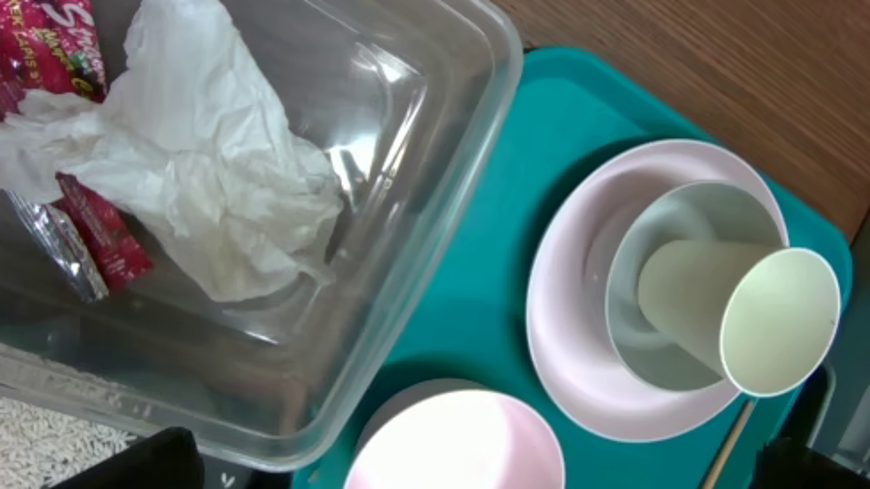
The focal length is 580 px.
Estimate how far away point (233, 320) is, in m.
0.289
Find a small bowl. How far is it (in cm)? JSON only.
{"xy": [456, 475], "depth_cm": 33.6}
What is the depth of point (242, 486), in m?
0.300
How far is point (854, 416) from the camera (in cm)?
37.8
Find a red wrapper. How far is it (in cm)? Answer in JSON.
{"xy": [2, 11], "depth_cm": 21.5}
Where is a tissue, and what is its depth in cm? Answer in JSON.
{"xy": [187, 150], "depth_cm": 24.0}
